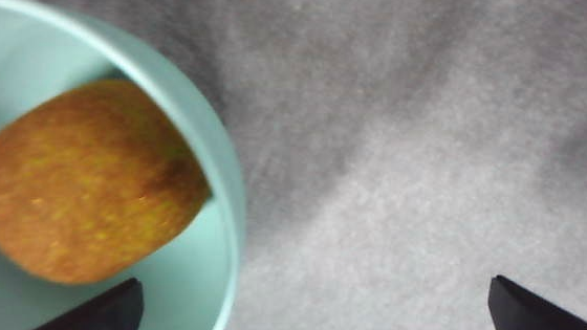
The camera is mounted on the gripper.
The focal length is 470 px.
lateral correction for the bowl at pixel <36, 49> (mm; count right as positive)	-84
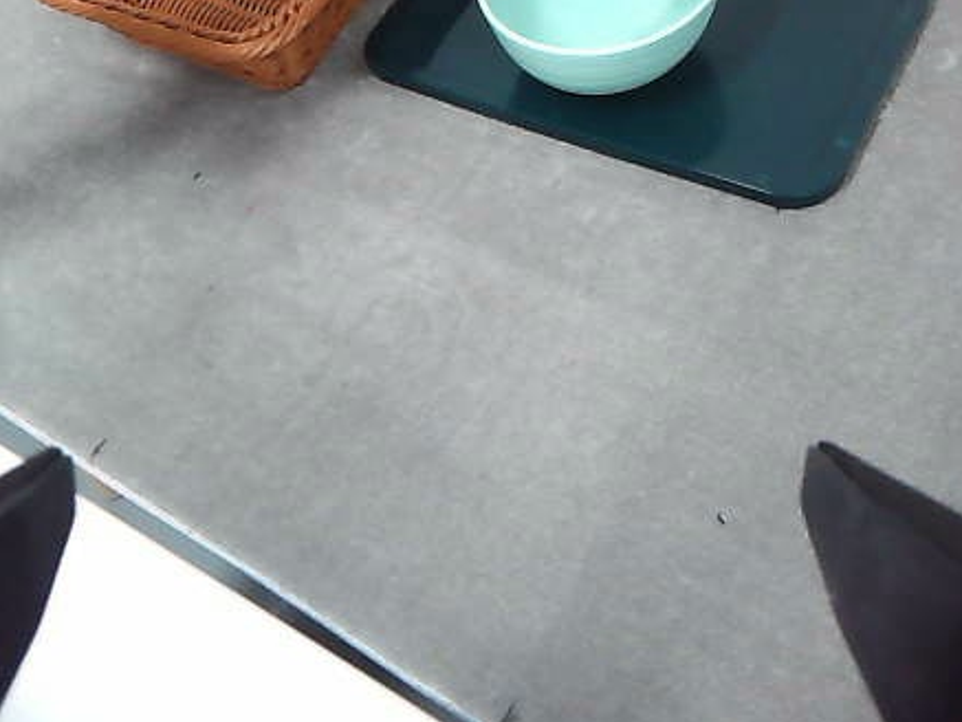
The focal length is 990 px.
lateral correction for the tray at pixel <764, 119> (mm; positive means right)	157
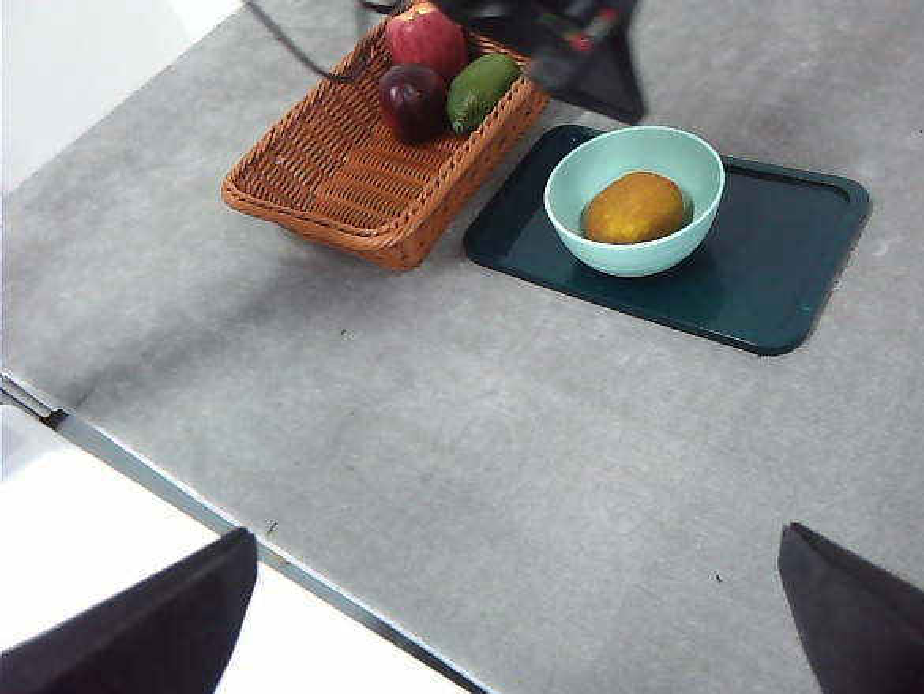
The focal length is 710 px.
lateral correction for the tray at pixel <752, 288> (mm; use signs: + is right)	158
